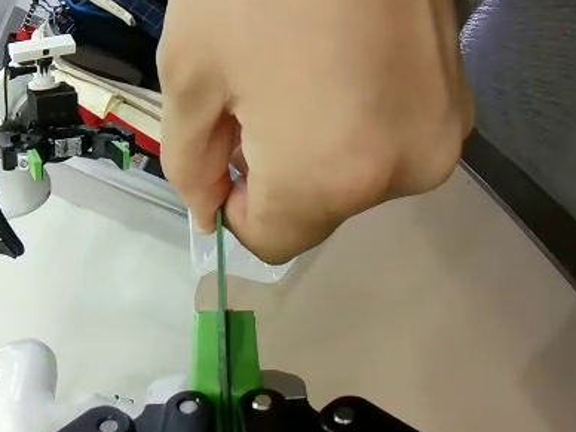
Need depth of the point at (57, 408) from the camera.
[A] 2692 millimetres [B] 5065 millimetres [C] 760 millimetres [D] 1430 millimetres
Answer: [C]
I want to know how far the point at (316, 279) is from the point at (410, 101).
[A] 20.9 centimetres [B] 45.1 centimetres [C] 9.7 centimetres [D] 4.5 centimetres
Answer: [B]
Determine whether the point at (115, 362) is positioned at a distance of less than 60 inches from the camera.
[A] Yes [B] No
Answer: [B]
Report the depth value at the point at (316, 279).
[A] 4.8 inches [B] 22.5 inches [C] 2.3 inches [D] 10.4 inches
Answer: [B]
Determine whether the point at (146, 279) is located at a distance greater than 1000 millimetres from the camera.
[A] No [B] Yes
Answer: [B]
